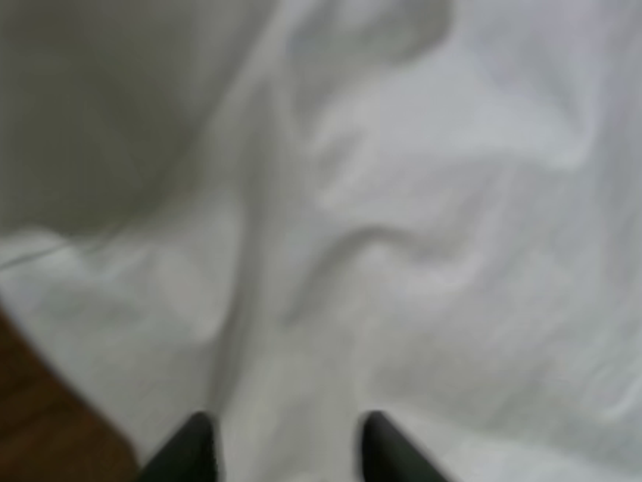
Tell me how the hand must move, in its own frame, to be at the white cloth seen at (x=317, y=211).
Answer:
right by 1cm / up by 1cm / forward by 10cm
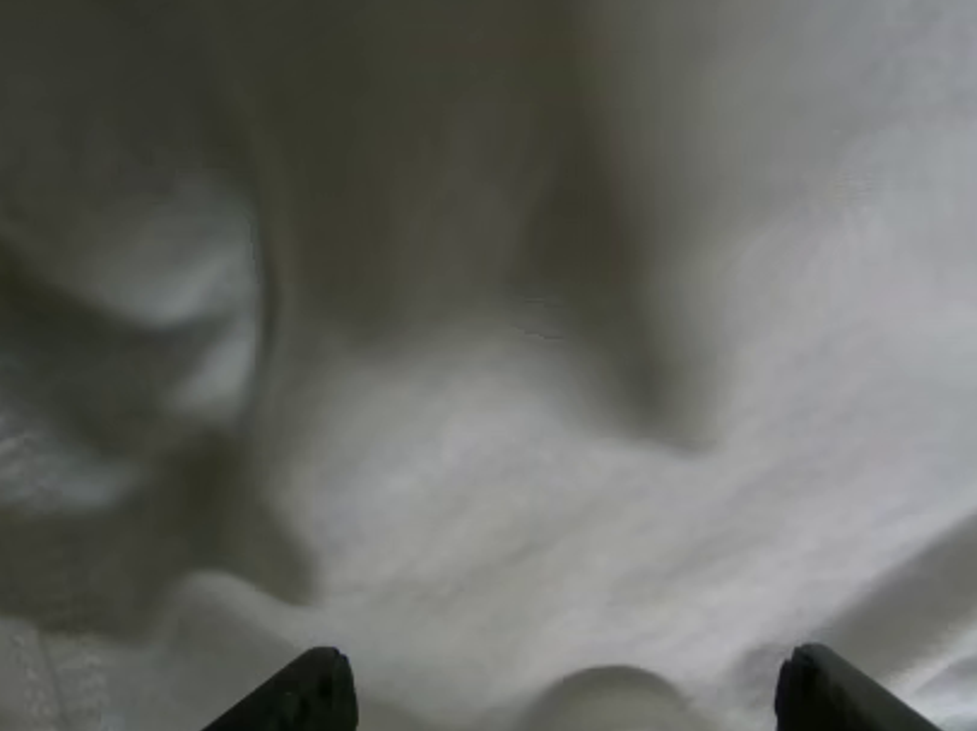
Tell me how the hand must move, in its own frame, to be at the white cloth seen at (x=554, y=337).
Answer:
left by 0cm / up by 4cm / forward by 2cm
